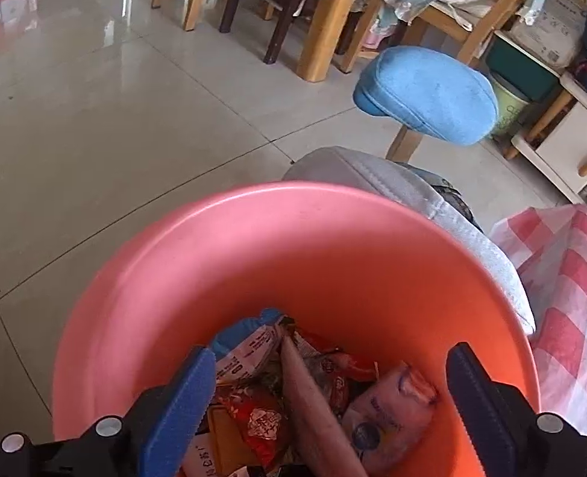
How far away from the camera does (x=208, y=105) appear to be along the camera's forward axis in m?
1.05

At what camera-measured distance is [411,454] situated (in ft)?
0.71

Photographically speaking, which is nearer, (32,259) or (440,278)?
(440,278)

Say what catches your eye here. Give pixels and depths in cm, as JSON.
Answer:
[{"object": "pink bin", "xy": [188, 277], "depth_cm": 18.9}]

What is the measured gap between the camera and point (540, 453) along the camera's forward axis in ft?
0.18

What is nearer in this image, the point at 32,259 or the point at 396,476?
the point at 396,476

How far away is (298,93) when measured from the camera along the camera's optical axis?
119.2 centimetres

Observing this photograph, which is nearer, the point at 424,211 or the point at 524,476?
the point at 524,476

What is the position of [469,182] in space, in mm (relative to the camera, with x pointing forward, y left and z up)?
(1151, -594, 197)

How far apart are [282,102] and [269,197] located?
40.89 inches

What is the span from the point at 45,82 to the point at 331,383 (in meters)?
1.31

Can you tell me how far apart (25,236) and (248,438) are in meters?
0.72

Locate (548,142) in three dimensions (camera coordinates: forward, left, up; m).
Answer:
(1.146, -0.967, 0.386)

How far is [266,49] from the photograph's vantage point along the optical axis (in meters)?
1.32

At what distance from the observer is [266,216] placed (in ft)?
0.64

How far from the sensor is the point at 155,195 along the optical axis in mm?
808

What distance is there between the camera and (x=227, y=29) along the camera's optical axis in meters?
1.35

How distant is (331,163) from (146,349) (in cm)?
20.4
